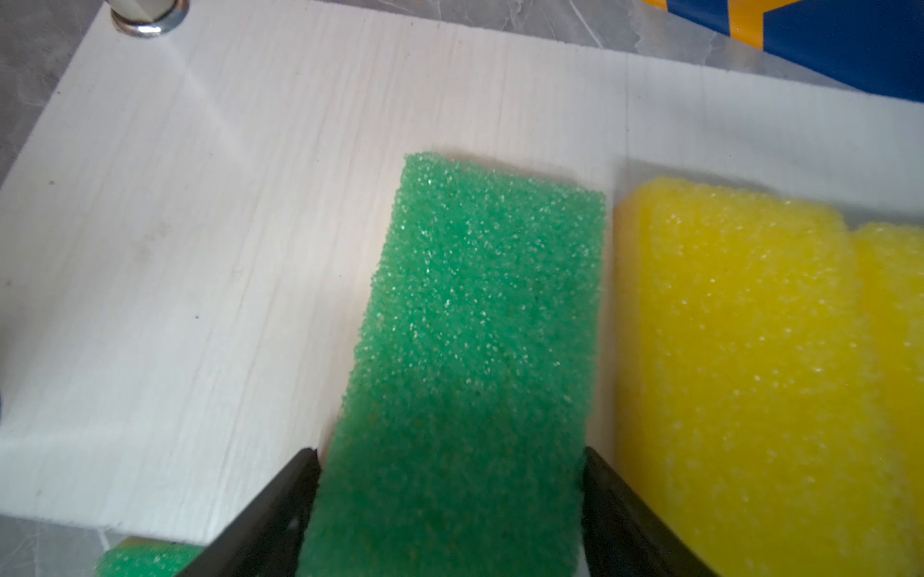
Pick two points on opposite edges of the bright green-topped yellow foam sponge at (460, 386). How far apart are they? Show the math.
Physical size ≈ 6.6 cm
Endpoints: (355, 361), (586, 416)
Size in the image = √((586 - 355)² + (416 - 361)²) = 237 px
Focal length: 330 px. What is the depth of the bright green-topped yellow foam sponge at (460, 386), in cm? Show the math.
Depth = focal length × physical size / size in the image = 330 × 6.6 / 237 = 9.2 cm
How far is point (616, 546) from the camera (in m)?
0.065
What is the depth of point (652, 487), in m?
0.088
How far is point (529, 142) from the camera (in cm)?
13.5
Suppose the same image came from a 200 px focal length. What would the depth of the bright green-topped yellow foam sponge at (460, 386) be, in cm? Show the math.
Depth = focal length × physical size / size in the image = 200 × 6.6 / 237 = 5.6 cm
